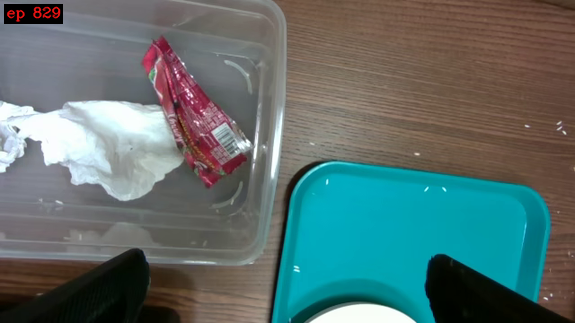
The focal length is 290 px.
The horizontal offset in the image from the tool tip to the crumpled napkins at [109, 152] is 15.0 cm left.
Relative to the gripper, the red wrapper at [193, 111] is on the left.
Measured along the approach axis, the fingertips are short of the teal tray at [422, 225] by 19.2 cm.
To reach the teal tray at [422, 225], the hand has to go right.
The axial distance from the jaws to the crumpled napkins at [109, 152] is 15.0 cm.
